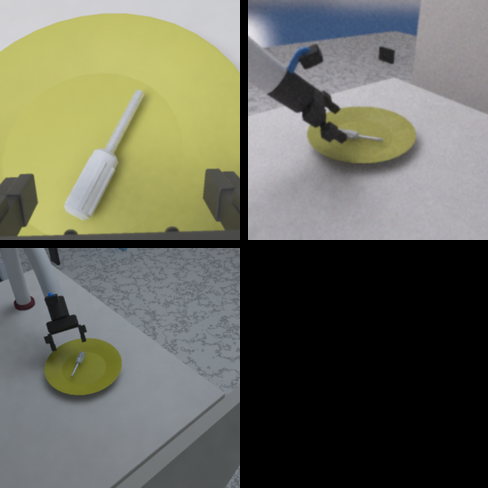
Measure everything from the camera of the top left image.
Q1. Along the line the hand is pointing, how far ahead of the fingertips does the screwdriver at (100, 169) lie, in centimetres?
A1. 4.8 centimetres

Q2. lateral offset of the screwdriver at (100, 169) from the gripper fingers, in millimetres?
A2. left: 14 millimetres

